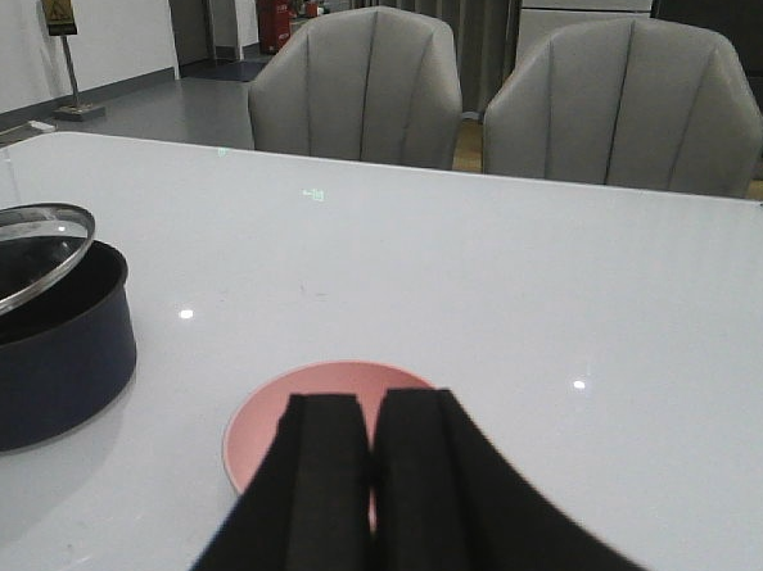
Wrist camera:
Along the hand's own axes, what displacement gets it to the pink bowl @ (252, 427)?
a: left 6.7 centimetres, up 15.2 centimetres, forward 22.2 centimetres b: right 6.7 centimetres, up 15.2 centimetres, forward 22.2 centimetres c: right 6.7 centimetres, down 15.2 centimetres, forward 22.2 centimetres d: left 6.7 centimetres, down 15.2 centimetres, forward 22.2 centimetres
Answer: d
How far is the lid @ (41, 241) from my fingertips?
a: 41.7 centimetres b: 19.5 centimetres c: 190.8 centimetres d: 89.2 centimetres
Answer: a
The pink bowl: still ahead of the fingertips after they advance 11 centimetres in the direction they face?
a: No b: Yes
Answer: b
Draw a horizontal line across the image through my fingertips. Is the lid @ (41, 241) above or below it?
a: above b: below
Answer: a
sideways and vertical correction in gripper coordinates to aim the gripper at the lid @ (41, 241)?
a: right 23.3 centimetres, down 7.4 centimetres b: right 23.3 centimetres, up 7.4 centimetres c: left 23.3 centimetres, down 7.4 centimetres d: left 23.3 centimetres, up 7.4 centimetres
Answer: c
